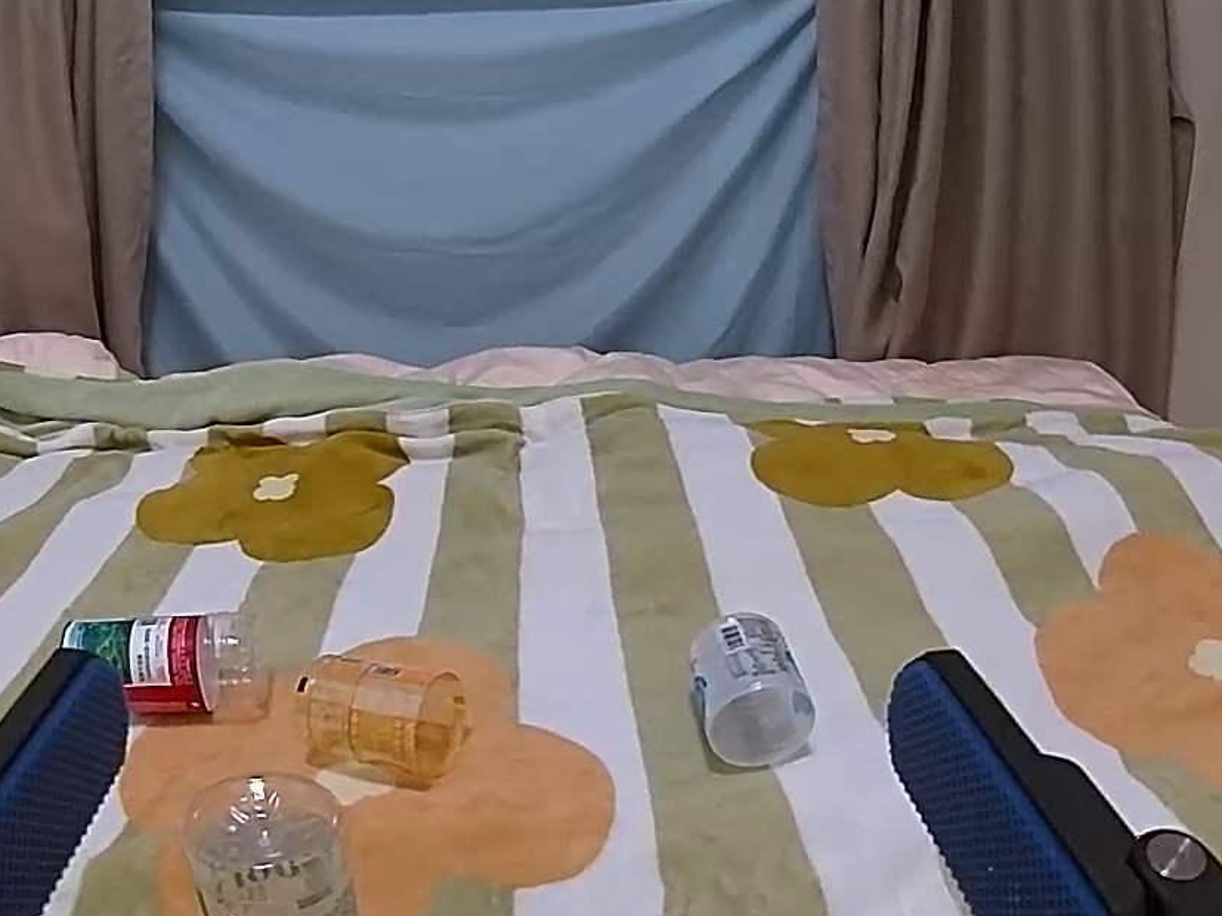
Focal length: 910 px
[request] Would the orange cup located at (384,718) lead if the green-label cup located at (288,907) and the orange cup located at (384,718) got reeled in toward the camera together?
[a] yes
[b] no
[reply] b
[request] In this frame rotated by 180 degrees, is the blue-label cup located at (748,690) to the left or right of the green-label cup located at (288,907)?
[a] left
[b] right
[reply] a
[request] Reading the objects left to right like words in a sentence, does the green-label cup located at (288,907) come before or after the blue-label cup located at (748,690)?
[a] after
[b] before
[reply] b
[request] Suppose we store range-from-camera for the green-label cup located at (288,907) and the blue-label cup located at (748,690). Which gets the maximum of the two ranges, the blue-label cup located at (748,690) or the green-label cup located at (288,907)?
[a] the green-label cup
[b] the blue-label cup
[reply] b
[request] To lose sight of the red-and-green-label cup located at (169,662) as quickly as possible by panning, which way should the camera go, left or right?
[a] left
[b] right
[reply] b
